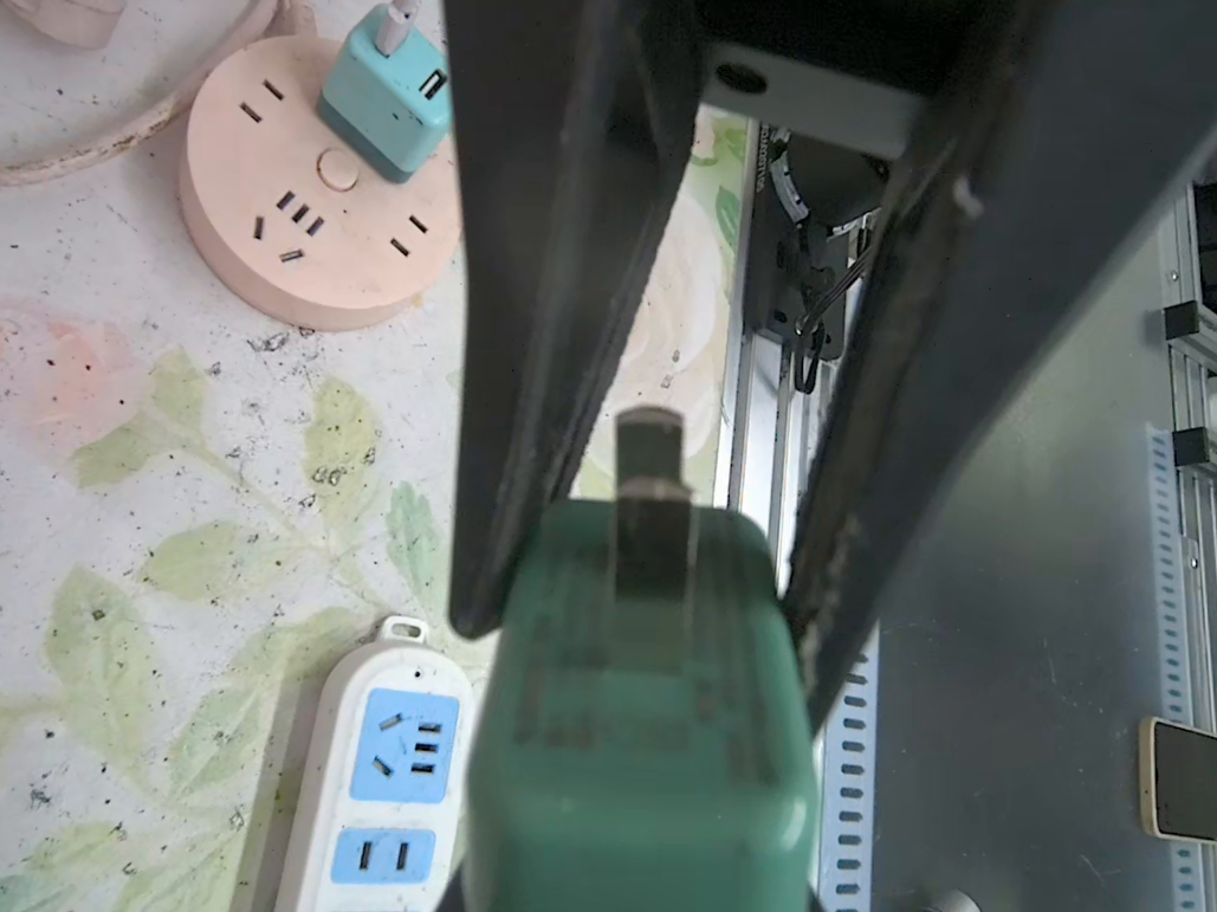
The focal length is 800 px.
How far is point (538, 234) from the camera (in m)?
0.070
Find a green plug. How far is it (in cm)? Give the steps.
Location: (645, 742)
Endpoints: (467, 780), (817, 793)
Size in pixels = sqrt((817 - 467)**2 + (793 - 780)**2) = 350 px
True size ~ 2.5 cm
Distance = focal length * true size / size in pixels = 800 * 2.5 / 350 = 5.7 cm
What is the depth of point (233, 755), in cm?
27.5
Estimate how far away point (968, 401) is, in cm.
6.5
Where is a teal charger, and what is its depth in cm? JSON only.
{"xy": [384, 102], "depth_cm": 27.5}
